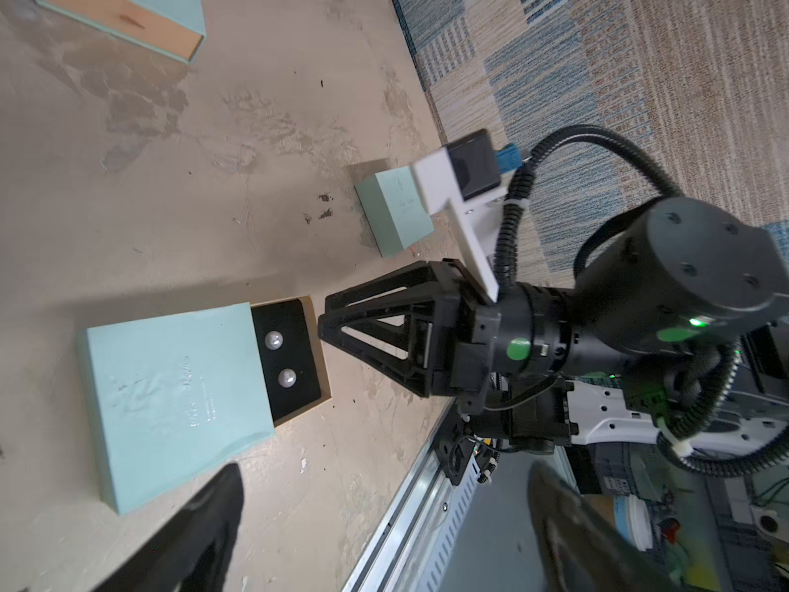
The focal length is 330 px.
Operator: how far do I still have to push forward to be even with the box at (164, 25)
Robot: roughly 23.3 centimetres
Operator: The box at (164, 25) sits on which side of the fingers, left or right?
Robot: left
